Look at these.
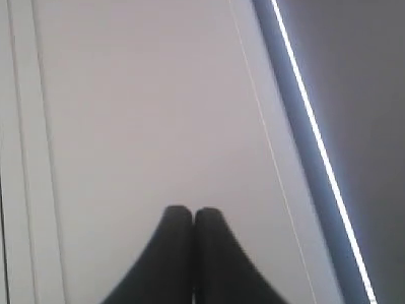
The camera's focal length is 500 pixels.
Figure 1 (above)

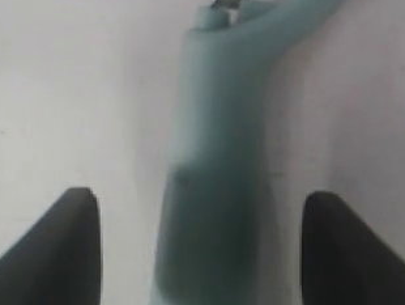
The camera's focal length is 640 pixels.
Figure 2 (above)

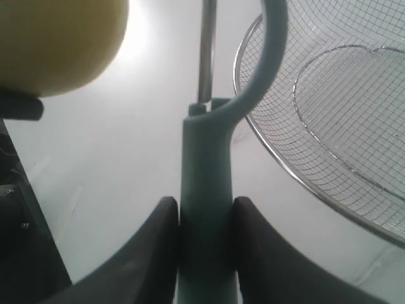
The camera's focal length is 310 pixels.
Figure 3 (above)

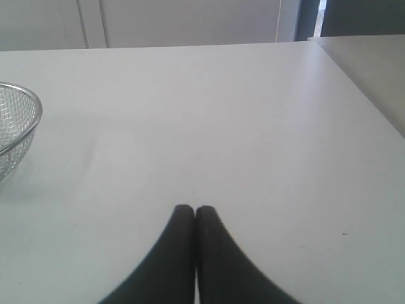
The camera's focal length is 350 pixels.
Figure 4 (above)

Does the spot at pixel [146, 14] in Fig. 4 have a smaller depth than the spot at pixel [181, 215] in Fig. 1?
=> No
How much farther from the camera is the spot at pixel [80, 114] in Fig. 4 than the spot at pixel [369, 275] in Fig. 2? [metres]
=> 0.406 meters
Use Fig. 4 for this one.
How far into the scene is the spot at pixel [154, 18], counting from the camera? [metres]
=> Around 1.083 meters
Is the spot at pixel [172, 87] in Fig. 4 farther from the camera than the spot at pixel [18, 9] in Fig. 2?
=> Yes
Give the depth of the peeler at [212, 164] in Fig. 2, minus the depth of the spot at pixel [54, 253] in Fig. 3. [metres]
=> -0.280 meters
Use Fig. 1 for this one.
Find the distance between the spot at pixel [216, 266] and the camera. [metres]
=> Around 0.090 meters
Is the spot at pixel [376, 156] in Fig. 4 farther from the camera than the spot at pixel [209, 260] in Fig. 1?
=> Yes
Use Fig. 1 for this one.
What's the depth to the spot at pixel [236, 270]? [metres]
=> Around 0.089 meters
